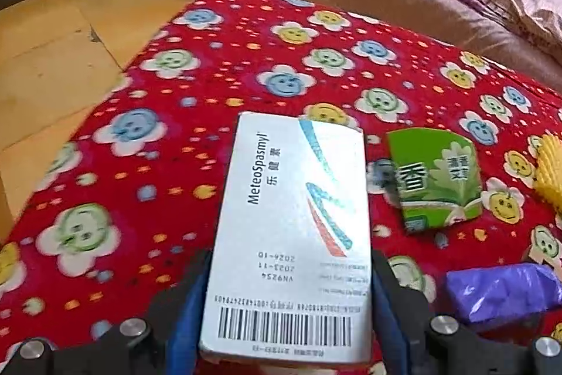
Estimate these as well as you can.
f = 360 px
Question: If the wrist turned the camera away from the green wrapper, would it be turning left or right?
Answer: Left.

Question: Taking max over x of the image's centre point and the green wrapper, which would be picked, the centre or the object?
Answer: The object.

